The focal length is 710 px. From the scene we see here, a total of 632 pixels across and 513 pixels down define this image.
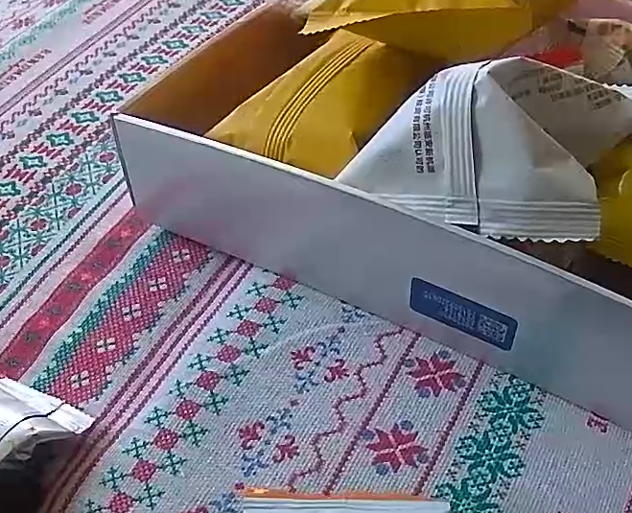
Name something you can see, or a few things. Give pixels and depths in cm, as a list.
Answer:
- silver packet (1,422): 17.6 cm

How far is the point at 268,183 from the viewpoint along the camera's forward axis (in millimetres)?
206

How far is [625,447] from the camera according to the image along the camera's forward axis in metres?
0.184

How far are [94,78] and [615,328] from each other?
27.6 cm

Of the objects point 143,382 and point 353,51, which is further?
point 353,51

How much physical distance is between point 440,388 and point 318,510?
0.071m

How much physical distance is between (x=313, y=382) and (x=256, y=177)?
0.061 m

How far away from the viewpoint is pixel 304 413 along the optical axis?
7.65 inches

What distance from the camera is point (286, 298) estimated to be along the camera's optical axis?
0.741 feet

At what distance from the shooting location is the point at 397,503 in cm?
14.0

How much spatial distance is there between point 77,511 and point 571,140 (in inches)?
6.78

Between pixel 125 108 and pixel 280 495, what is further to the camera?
pixel 125 108

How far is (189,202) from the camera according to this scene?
23.3 cm

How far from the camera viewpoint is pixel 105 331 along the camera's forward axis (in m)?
0.225

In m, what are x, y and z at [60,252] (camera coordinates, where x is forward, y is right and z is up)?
(0.254, -0.094, 0.004)

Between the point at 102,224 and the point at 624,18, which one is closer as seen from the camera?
the point at 102,224

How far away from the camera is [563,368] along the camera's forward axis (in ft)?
0.614

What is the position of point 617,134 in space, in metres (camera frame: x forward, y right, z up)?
(0.198, 0.088, 0.040)
